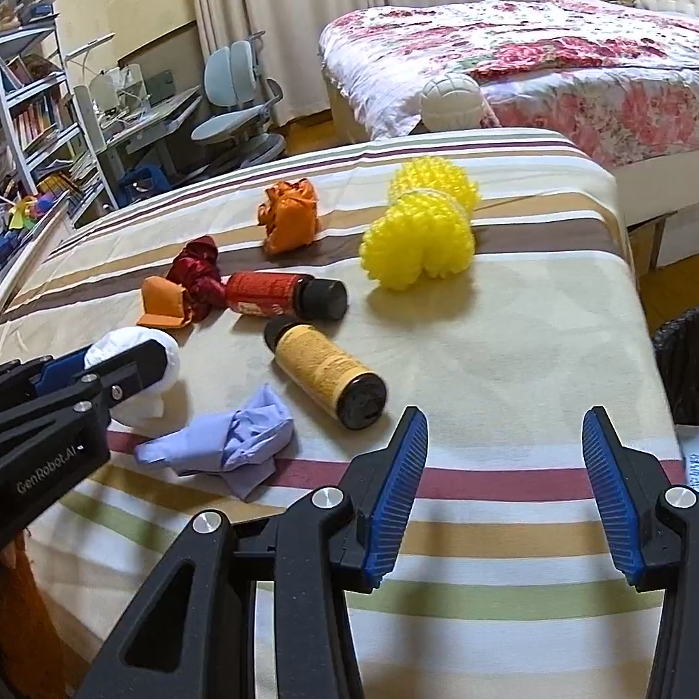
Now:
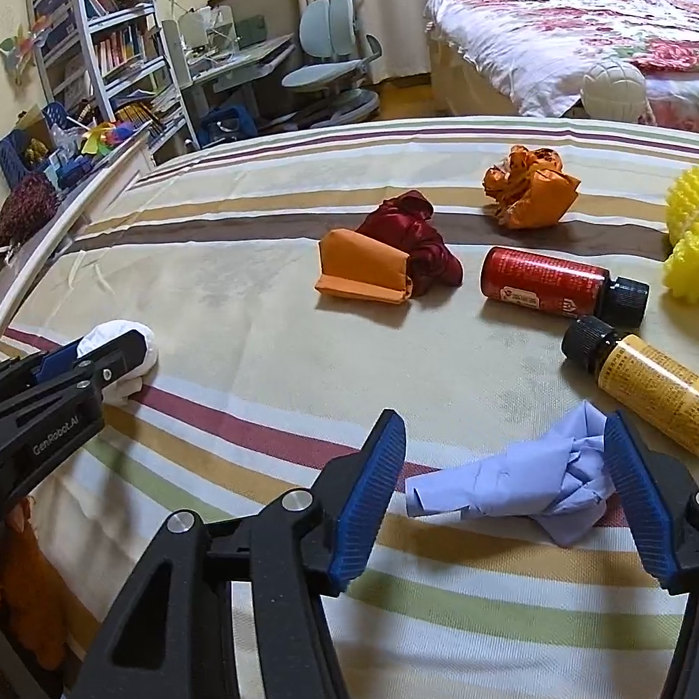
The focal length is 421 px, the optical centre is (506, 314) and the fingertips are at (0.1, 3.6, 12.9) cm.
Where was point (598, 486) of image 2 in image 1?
[247, 446]
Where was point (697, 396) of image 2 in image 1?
[325, 369]
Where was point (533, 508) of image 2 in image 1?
[211, 464]
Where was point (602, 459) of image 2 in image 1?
[250, 425]
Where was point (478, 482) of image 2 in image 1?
[172, 444]
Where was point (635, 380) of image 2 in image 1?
[291, 361]
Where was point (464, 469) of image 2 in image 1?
[167, 436]
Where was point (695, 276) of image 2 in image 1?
[390, 264]
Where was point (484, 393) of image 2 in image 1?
[219, 387]
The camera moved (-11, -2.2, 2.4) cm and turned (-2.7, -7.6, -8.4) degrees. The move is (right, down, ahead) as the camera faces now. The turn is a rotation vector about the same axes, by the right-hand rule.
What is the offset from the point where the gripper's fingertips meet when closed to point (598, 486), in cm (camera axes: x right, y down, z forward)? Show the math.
Same point in image 1: (247, 446)
Lens distortion: too large to triangulate
Estimated depth ~ 11.8 cm
Right of the camera ~ 2.8 cm
Down from the camera ~ 5.2 cm
Offset = (right, down, depth) - fingertips = (2.8, 5.2, 11.8) - (0.1, 3.6, 12.9) = (2.7, 1.6, -1.1) cm
Between the fingers? maybe
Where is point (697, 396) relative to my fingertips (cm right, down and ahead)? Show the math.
Same point in image 1: (325, 369)
Lens distortion: too large to triangulate
Estimated depth ~ 12.6 cm
Right of the camera ~ 6.3 cm
Down from the camera ~ 2.7 cm
Offset = (right, down, depth) - fingertips = (6.3, 2.7, 12.6) - (0.1, 3.6, 12.9) = (6.2, -0.9, -0.3) cm
Between the fingers? no
